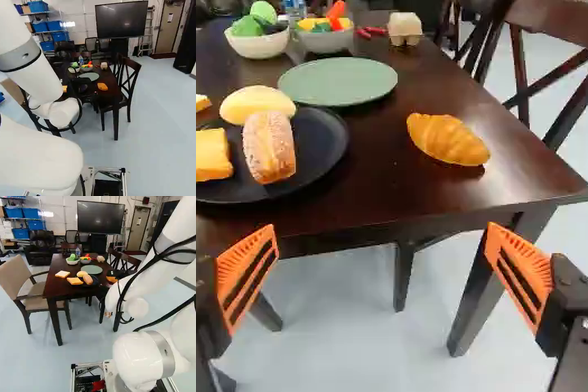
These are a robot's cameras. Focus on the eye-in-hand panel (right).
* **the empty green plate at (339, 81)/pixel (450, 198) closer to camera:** pixel (450, 198)
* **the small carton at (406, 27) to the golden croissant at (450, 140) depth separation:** 36.0cm
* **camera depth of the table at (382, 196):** 33.4cm
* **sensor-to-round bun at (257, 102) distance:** 38.5cm
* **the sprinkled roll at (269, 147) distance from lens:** 31.1cm
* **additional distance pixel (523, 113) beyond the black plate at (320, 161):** 41.2cm
